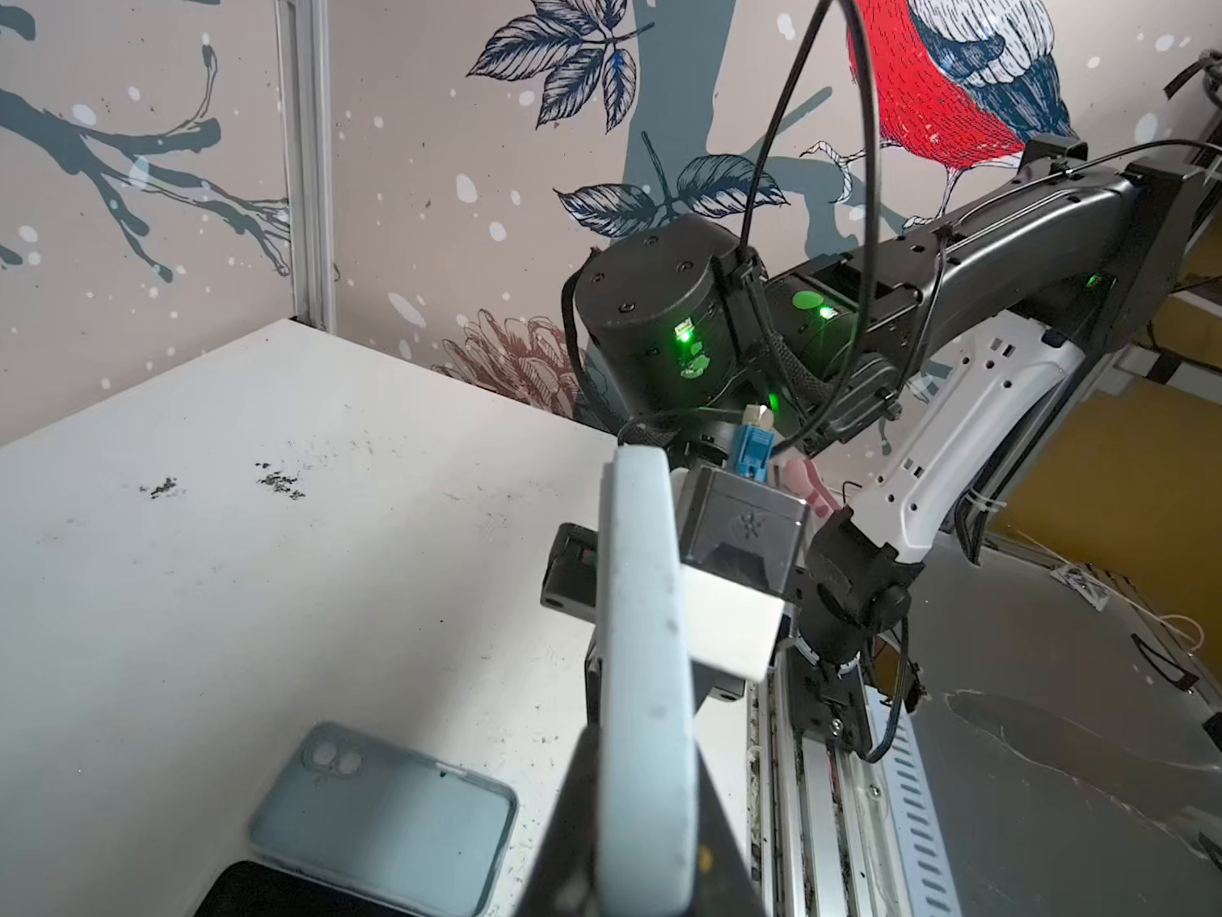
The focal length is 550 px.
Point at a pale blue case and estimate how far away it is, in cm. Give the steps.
Position in the image: (379, 821)
Opposite edges: (273, 784), (501, 865)
Apparent span = sqrt((501 - 273)^2 + (865 - 784)^2) = 242 px
Actual span ≈ 15.1 cm
Depth = focal length * actual span / apparent span = 550 * 15.1 / 242 = 34.3 cm
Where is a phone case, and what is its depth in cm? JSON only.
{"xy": [642, 619], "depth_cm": 7.3}
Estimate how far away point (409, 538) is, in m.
0.53
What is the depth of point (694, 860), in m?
0.06
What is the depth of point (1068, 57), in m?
0.54
